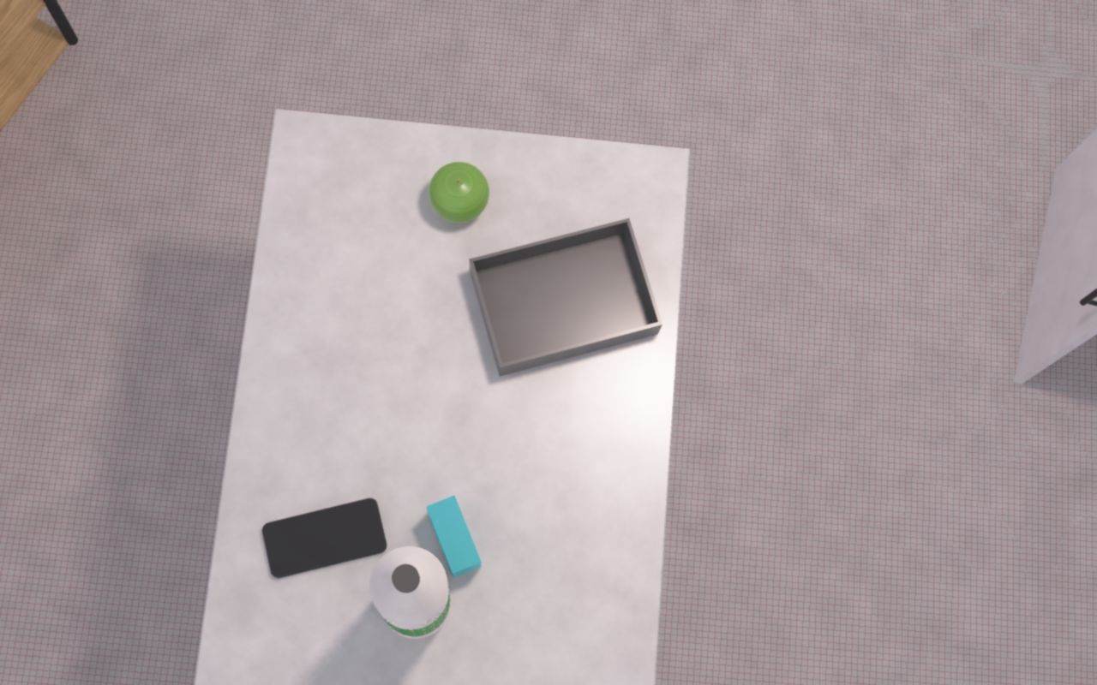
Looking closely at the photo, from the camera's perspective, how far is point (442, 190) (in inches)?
79.74

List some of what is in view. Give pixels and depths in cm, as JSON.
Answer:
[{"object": "bottle", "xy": [410, 592], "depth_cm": 166.6}, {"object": "phone", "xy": [324, 538], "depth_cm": 196.3}]

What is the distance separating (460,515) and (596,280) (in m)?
0.378

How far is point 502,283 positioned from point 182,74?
1.074 metres

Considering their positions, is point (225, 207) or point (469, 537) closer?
point (469, 537)

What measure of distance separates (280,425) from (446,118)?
1001mm

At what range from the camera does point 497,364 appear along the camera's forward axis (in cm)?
201.4

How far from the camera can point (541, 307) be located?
206.0 cm

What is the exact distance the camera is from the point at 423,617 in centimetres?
171.7

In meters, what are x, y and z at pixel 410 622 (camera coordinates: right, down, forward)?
(-0.155, 0.315, 1.717)

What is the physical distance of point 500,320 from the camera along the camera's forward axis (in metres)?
2.053

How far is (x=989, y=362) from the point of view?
2.772 metres

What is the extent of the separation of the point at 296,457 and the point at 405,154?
0.445 metres

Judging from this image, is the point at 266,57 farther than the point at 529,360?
Yes

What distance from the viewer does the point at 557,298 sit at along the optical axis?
81.29 inches

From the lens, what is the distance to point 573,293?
81.41 inches

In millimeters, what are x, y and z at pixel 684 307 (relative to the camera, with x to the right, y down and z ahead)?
(246, -63, 2771)

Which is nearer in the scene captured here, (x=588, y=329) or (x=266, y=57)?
(x=588, y=329)
